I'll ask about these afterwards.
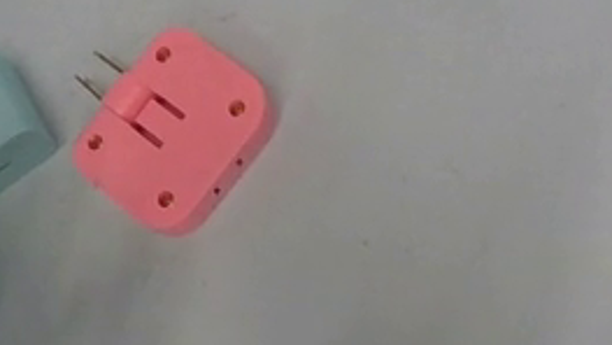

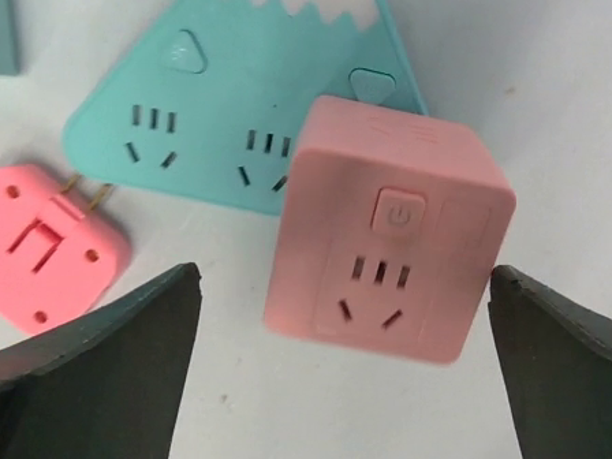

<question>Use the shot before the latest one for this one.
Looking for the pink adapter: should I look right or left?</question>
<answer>left</answer>
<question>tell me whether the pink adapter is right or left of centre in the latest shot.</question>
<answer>right</answer>
